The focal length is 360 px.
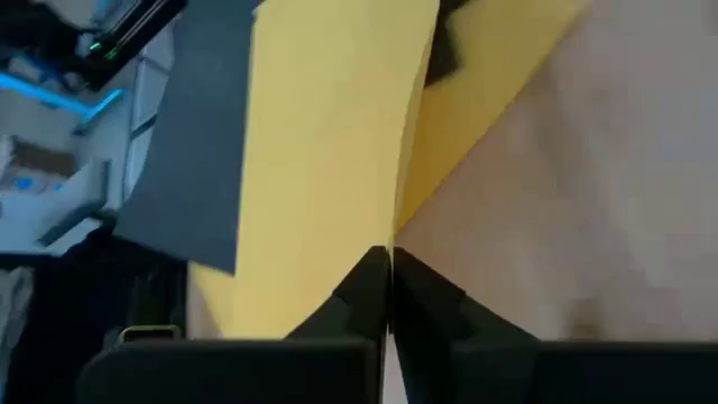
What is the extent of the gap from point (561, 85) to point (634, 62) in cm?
2.7

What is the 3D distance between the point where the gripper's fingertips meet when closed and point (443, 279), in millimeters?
31

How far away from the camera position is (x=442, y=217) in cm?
18.6

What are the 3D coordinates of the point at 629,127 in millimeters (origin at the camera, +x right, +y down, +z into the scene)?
(111, -31, 147)

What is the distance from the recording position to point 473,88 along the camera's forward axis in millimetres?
190

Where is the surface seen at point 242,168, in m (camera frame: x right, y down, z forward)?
(-0.091, -0.027, 0.286)

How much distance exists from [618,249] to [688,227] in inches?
0.89

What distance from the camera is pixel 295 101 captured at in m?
0.270

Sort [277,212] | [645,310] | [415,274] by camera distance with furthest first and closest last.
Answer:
[277,212]
[645,310]
[415,274]

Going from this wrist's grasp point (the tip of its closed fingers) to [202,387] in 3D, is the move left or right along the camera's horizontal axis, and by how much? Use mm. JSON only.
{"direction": "left", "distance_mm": 26}

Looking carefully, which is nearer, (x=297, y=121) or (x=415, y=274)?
(x=415, y=274)

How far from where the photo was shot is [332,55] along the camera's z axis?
0.852 feet

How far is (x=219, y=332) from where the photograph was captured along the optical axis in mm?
266

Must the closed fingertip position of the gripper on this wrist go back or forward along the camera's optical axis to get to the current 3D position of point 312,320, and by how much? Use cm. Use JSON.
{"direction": "back", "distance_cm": 4.7}

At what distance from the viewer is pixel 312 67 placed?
0.881ft

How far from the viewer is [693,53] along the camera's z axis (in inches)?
5.52

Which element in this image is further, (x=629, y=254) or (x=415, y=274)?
(x=629, y=254)

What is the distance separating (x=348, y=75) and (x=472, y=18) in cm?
8.7

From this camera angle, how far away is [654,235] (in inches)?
5.32

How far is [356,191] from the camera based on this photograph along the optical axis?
22.4 centimetres

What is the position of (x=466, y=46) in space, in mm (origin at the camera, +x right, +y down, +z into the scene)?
(58, -85, 197)

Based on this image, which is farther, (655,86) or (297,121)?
(297,121)

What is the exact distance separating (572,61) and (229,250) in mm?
248

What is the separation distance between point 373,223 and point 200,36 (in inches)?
11.67

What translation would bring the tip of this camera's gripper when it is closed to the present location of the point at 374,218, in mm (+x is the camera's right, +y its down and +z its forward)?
(-2, -10, 103)

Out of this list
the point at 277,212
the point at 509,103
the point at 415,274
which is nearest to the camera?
the point at 415,274
